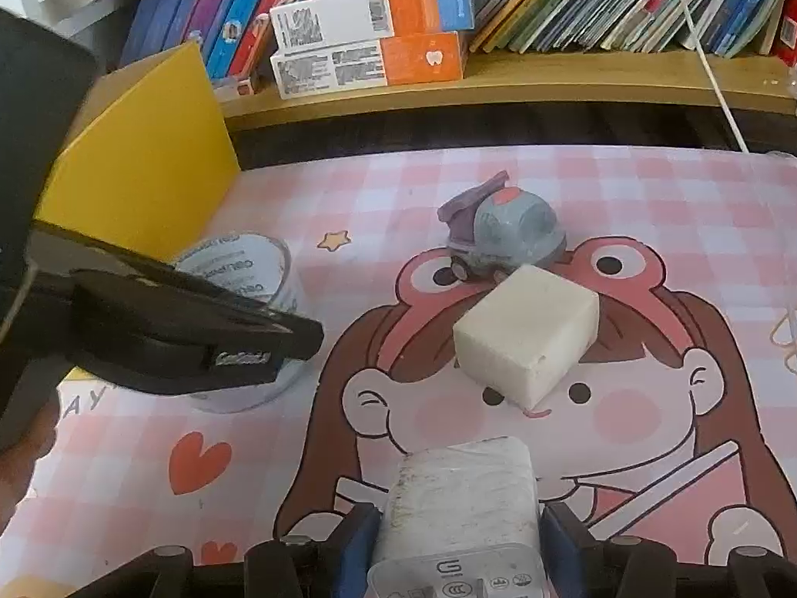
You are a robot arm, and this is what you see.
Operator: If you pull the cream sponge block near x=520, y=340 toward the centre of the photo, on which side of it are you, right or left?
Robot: left
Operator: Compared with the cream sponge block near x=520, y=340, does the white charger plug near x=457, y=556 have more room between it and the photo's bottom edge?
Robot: no
